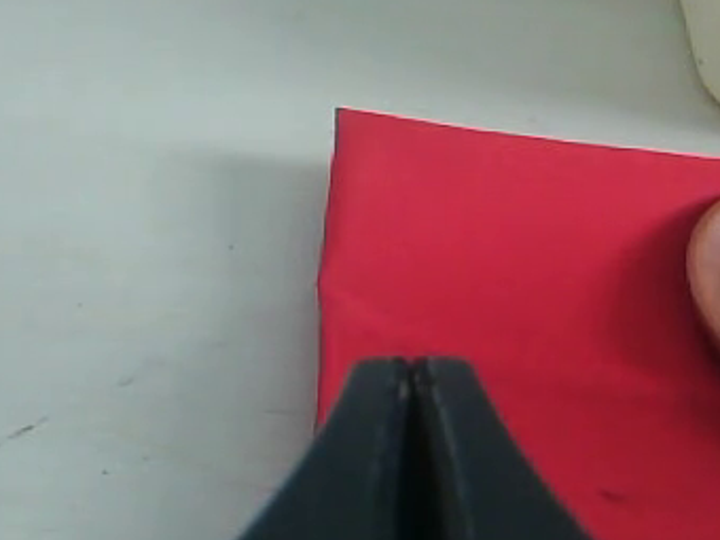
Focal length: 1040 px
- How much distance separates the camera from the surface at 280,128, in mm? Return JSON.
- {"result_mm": 464}
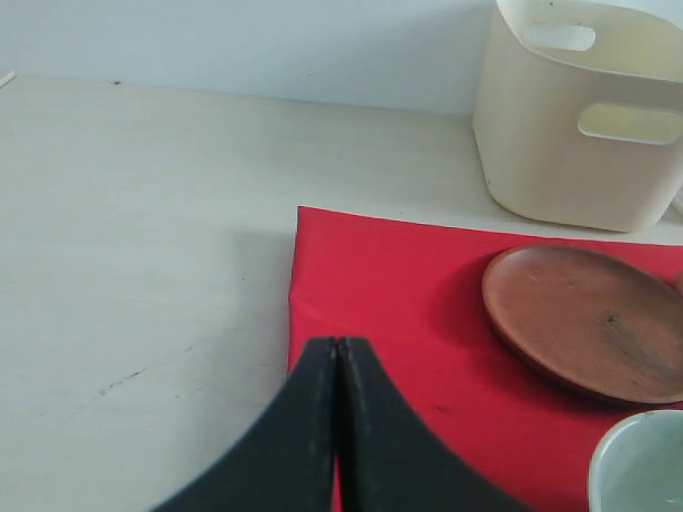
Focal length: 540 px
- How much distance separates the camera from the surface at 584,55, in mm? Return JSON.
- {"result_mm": 614}
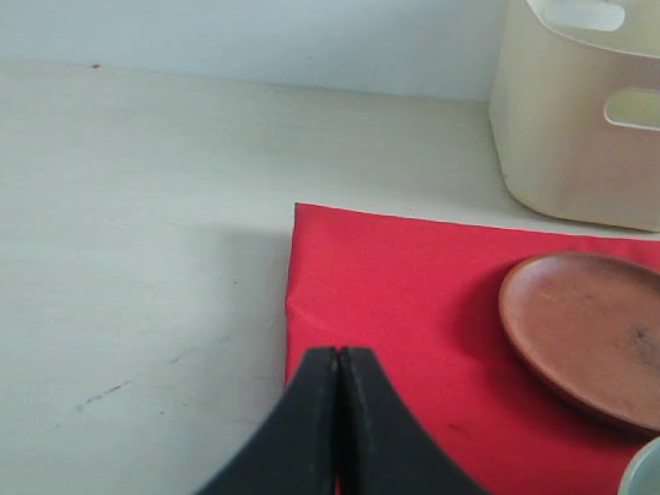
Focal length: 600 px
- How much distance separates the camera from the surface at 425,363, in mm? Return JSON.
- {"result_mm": 340}
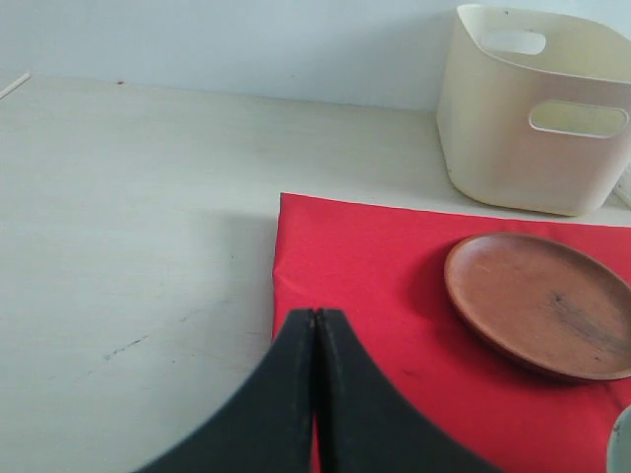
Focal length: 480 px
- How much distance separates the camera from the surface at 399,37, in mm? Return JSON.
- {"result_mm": 601}
